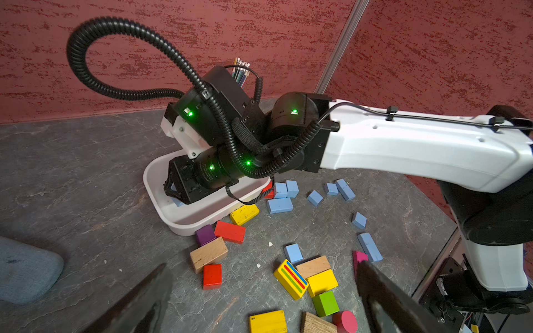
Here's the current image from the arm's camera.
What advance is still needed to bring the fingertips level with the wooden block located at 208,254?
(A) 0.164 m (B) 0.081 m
A
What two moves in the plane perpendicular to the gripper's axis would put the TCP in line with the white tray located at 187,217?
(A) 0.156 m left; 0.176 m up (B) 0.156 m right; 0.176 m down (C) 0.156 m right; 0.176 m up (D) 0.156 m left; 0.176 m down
D
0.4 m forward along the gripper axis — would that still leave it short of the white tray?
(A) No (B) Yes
A
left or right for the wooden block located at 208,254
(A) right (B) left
B
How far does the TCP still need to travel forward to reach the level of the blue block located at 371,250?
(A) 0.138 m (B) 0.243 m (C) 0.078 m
B
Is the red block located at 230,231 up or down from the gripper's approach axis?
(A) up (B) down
B
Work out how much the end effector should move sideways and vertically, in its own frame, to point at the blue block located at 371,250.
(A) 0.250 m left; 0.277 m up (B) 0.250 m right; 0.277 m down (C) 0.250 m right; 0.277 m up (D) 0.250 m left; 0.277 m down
B
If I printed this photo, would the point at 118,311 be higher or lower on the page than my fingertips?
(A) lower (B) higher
A
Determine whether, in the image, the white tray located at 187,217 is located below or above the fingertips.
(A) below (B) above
B
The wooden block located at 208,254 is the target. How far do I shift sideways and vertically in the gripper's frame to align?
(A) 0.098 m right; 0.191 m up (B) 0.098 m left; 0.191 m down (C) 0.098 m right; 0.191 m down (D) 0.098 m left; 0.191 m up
B
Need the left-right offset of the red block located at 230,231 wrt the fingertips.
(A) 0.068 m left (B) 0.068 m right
A
